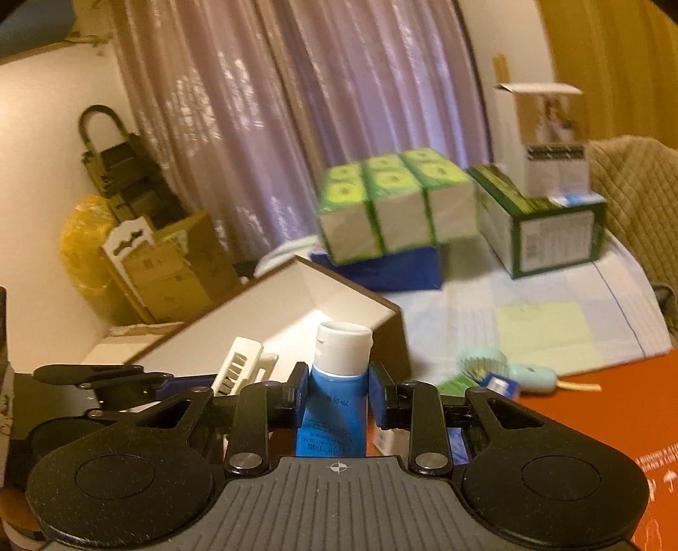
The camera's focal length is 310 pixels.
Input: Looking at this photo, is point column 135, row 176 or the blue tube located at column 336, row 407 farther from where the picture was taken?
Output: point column 135, row 176
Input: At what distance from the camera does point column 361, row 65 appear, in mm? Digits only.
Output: 1154
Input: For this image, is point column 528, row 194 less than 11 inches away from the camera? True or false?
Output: false
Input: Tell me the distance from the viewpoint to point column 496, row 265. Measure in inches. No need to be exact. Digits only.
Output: 21
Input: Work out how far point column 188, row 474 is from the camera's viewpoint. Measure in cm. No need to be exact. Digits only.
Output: 5
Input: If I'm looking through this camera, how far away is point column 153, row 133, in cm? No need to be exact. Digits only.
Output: 154
